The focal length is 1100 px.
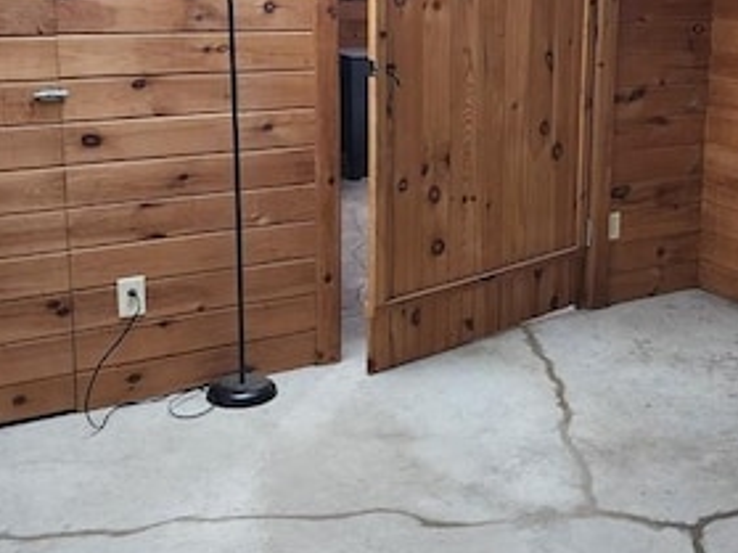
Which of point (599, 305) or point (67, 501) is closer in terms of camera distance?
point (67, 501)

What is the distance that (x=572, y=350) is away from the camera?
4050 mm

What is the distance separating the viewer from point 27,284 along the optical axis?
135 inches

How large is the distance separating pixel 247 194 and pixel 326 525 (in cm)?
121

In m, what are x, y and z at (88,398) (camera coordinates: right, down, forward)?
(-0.86, 0.37, 3.62)

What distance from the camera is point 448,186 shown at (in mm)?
3904

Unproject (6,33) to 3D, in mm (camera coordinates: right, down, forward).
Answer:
(-1014, -696, 3235)

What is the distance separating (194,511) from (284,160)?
1213 mm

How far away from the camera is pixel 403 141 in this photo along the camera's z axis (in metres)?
3.73

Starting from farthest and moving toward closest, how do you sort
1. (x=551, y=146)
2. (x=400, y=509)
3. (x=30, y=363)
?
(x=551, y=146) > (x=30, y=363) > (x=400, y=509)

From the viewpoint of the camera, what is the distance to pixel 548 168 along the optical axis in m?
4.18

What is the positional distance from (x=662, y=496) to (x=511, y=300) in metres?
1.39

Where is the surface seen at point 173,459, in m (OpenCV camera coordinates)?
(-0.55, 0.51, 3.30)

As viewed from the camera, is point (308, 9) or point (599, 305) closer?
point (308, 9)

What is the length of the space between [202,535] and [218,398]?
801mm

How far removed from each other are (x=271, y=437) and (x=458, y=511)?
72 centimetres

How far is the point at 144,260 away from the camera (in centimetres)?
358

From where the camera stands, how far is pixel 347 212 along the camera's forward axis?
19.7ft

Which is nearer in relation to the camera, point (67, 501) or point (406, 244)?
point (67, 501)

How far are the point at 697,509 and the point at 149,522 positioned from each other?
142 cm

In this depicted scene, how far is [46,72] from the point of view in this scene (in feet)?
10.8

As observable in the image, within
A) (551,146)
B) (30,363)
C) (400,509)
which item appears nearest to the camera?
(400,509)

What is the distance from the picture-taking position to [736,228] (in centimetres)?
445
